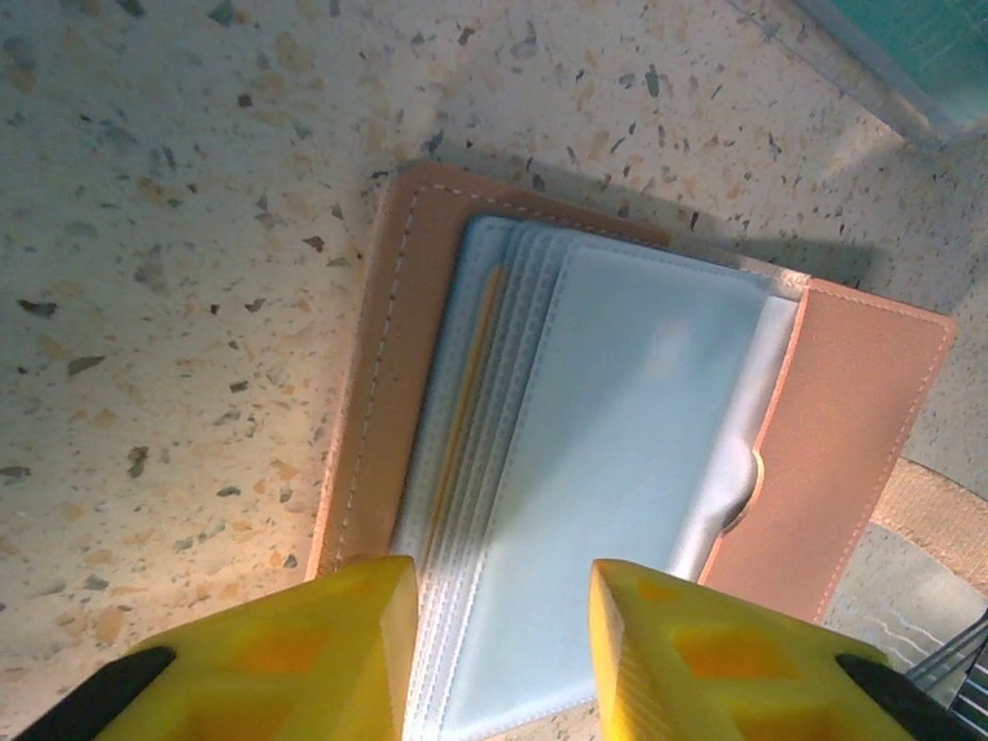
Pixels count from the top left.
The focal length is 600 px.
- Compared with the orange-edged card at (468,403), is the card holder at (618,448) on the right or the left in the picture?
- right
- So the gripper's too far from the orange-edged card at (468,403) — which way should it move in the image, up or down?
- up
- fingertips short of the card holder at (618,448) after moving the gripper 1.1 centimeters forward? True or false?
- true
